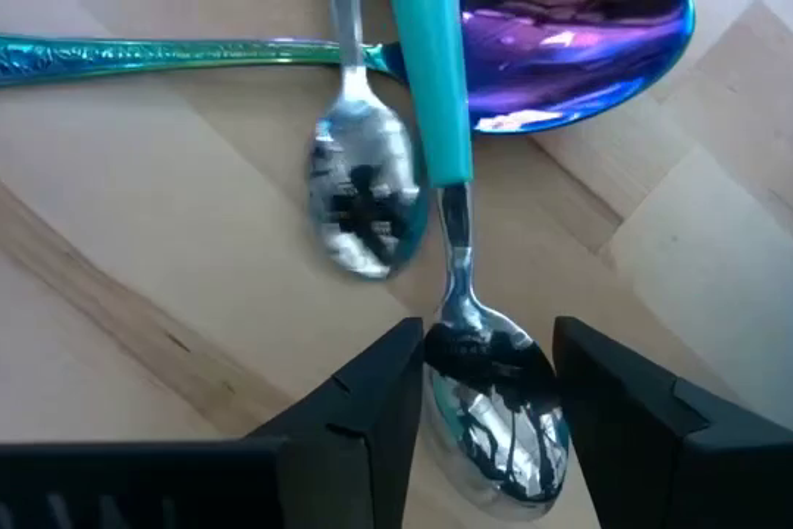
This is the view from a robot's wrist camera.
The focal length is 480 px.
How far must the fingertips go to be at the teal-handled silver spoon at (492, 412)?
0.015 m
How long is a straight line from the fingertips to the bowl at (472, 360)?
0.008 m
How far does the purple spoon at (576, 59) sit to either side of the jaws?
0.016 m right
How far does the TCP still need to travel forward to reach the level of the purple spoon at (576, 59)?
(A) 0.039 m
(B) 0.019 m
(B)
